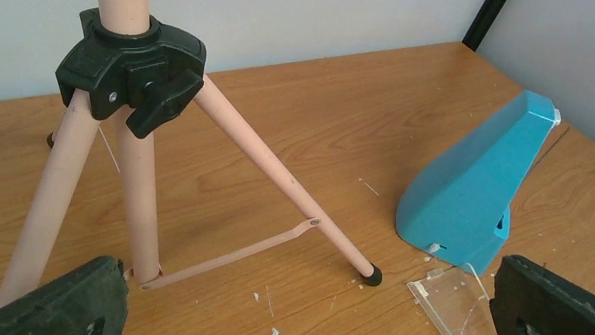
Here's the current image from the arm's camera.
Q: Suppose someone at the camera is told the blue metronome at (453, 211) is leftward of the leg at (76, 135). Were they told the truth?
A: no
Q: Which would a vertical shutter slit moving right-to-left across the frame expose last, the leg at (76, 135) or the blue metronome at (453, 211)?
A: the leg
Q: Of the blue metronome at (453, 211) and the leg at (76, 135), is the leg at (76, 135) the one that isn't nearer the camera?
A: no
Q: If the photo were read like a map with north at the top, which of the leg at (76, 135) or the blue metronome at (453, 211) would be further south?
A: the blue metronome
